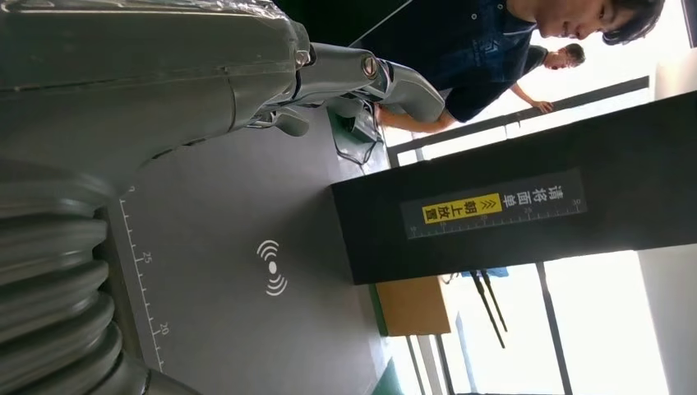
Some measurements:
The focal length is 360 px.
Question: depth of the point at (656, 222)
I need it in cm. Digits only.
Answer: 36.2

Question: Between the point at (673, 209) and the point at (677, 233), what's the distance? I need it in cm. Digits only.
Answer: 2.5

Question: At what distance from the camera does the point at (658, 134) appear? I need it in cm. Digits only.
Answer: 35.3

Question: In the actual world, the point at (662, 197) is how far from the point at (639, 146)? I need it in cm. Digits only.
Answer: 5.6

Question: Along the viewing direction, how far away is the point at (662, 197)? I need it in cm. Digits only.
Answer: 35.7

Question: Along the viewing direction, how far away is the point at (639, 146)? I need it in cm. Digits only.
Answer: 36.0

